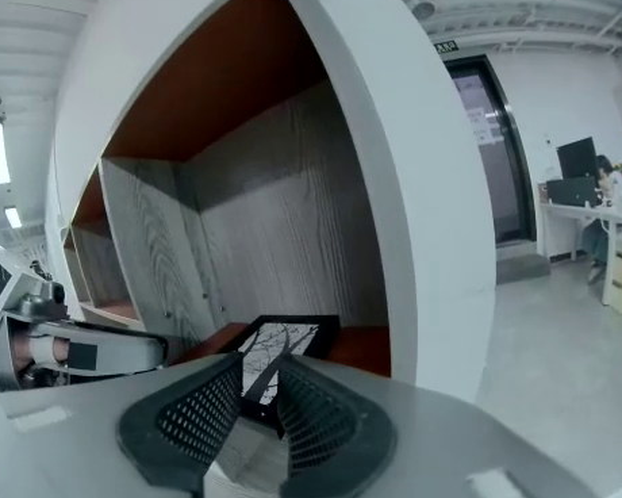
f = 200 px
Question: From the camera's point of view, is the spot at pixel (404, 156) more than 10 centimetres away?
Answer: yes

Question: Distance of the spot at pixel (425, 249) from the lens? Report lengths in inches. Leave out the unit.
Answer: 7.5

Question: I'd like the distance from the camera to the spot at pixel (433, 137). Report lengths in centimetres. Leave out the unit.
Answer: 16.9

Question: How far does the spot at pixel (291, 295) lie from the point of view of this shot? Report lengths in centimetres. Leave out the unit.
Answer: 25.0

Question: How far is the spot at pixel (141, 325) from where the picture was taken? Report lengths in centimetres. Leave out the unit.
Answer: 17.4

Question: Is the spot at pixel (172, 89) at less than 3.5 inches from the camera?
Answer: no

